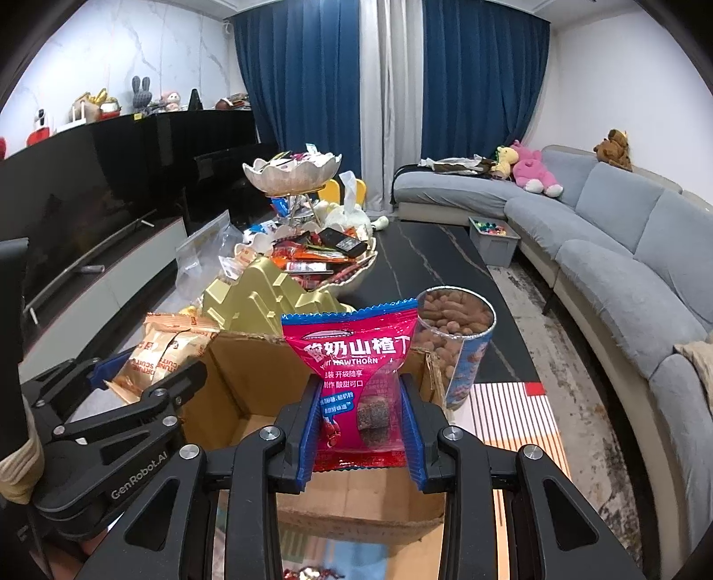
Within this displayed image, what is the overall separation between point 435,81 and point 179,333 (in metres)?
2.70

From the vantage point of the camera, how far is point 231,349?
0.839 feet

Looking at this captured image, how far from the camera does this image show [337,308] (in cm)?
32.7

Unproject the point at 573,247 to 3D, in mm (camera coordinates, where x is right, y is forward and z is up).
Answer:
(871, 855, 243)

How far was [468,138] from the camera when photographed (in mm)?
2066

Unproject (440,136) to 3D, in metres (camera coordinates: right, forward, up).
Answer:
(0.731, 2.077, 1.550)

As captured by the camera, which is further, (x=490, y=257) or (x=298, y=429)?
(x=490, y=257)

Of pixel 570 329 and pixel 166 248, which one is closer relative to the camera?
pixel 570 329

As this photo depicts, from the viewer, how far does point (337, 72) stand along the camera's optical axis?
5.791ft

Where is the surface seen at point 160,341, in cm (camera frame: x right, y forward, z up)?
(-12.3, 13.5, -2.1)

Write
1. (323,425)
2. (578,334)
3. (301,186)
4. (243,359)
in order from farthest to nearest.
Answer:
1. (578,334)
2. (301,186)
3. (243,359)
4. (323,425)

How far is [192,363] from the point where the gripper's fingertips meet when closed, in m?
0.10

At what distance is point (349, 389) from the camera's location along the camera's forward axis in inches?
4.00

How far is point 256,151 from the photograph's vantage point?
189.5 centimetres

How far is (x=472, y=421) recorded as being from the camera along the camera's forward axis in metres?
0.33

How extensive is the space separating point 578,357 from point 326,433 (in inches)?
49.07

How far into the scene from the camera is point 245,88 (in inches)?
74.56

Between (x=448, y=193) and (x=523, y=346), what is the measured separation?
1.44 metres

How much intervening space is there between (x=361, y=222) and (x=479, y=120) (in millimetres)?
2203

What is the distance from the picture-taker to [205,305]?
11.78 inches

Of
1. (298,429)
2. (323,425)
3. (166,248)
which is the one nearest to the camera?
(298,429)

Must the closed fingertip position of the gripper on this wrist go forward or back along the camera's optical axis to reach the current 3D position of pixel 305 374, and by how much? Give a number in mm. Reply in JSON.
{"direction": "forward", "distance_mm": 131}

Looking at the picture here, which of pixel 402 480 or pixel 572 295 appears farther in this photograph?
pixel 572 295

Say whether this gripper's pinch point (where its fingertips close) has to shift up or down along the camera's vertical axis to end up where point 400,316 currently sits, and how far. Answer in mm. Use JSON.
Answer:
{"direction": "up", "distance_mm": 32}

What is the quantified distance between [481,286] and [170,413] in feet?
2.08

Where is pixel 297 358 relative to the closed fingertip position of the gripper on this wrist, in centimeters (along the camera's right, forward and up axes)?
(-5.9, 11.8, -1.1)

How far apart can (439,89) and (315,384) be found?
2.70 metres
